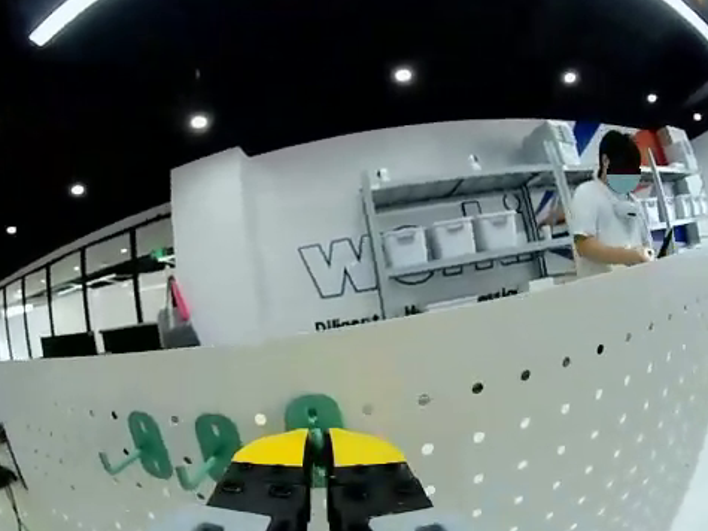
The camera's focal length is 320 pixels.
Prompt: The point at (230, 208) is how far from the camera? Roughly is fine.
Response: Around 2.4 m

Prompt: So which is further, the point at (310, 217) or the white pegboard located at (555, 409)?
Response: The point at (310, 217)

Prompt: Say whether the green hook located at (312, 415) is located less than 0.2 m from the camera that shot this. Answer yes or no.
Response: Yes

Prompt: If I'm looking through this camera, how far away is the point at (280, 234)? Roughly is fine.
Response: Around 2.6 m

Prompt: How far does the point at (282, 191) lie from the point of view of this shot? Roughly is fine.
Response: Around 2.7 m

Prompt: How far is the point at (140, 261) from me, looking through this camera? Roughly is fine.
Response: Around 3.1 m

